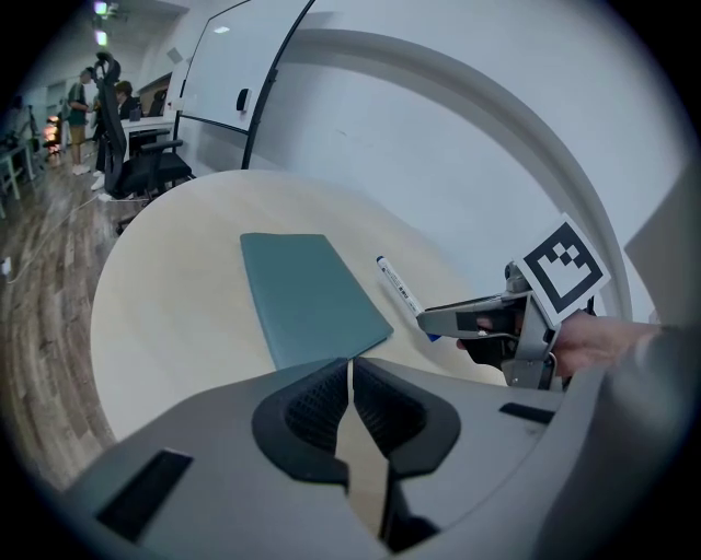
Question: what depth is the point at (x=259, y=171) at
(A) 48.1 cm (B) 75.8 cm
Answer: (A)

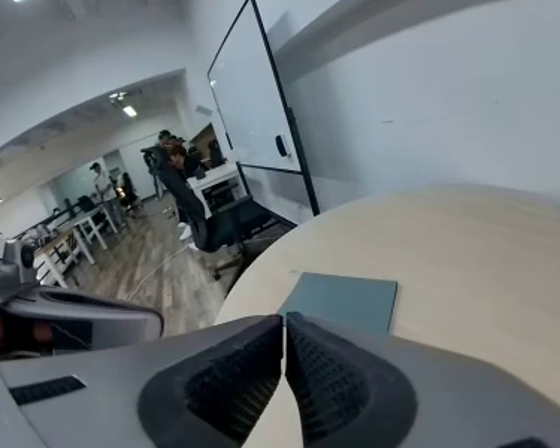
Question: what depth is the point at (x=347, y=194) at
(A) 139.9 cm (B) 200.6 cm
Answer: (A)

